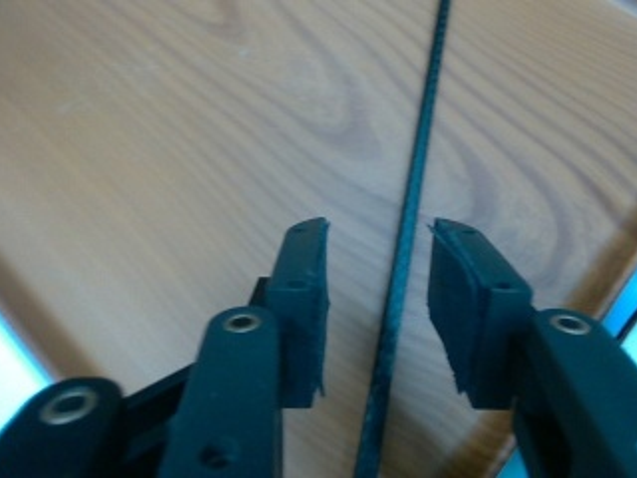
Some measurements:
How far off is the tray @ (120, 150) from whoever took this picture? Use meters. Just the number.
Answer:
0.157
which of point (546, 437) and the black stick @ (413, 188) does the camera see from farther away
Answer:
black stick @ (413, 188)
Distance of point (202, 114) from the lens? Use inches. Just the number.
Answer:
6.4
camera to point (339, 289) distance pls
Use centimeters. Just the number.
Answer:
13.7
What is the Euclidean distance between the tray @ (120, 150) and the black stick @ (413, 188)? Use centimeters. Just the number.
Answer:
10.5
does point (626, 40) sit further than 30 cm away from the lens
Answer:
No
